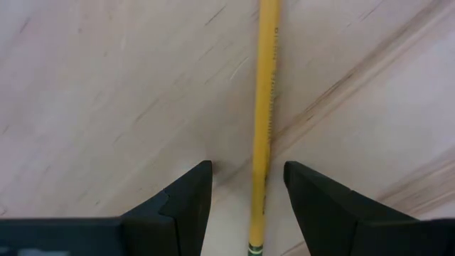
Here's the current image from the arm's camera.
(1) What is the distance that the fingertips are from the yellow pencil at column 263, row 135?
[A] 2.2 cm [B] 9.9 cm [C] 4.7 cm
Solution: [A] 2.2 cm
